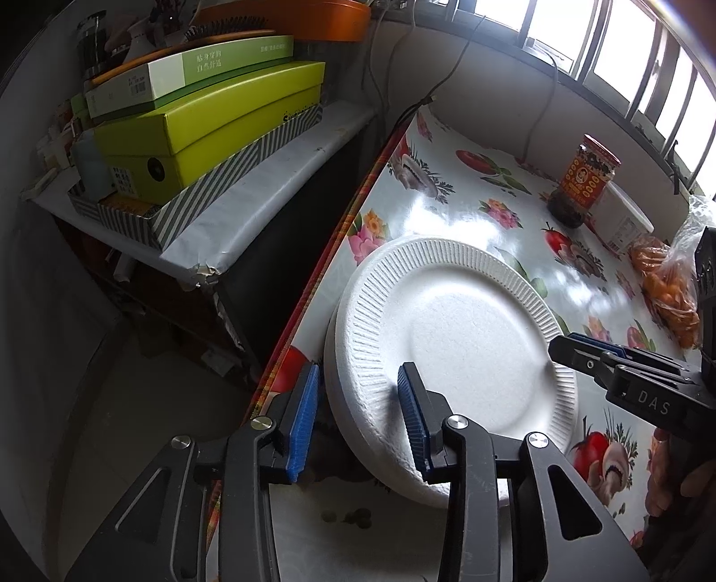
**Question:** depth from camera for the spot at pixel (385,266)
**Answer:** 152 mm

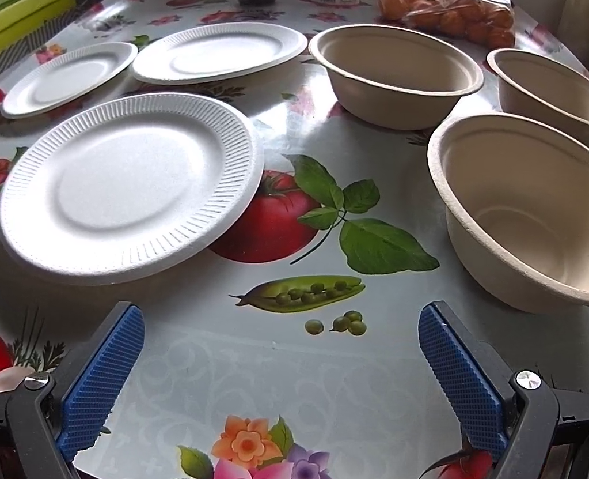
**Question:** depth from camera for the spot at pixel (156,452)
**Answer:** 112 mm

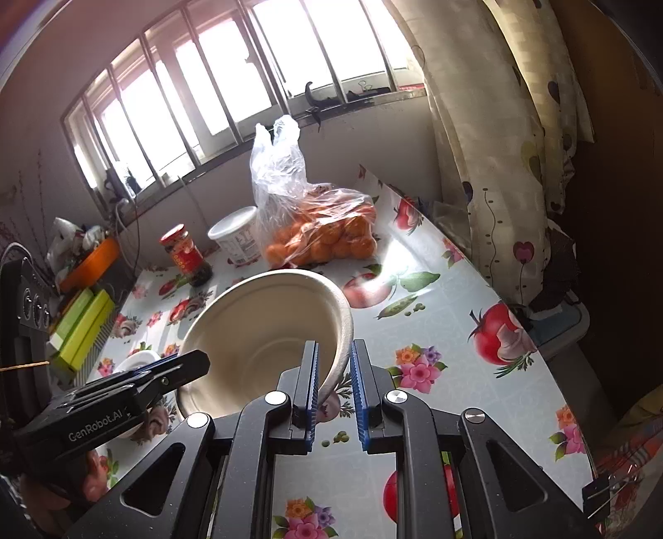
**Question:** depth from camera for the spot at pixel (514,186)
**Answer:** 319 mm

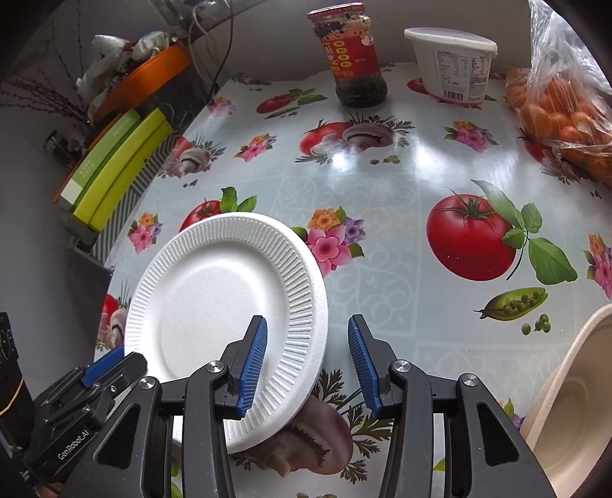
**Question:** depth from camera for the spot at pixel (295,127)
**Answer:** 259 mm

